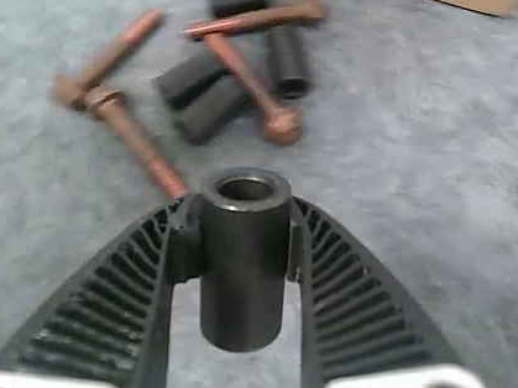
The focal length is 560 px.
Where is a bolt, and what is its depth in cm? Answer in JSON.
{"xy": [308, 11], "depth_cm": 29.7}
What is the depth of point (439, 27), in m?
0.306
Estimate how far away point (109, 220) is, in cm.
24.8
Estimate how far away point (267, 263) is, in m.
0.121
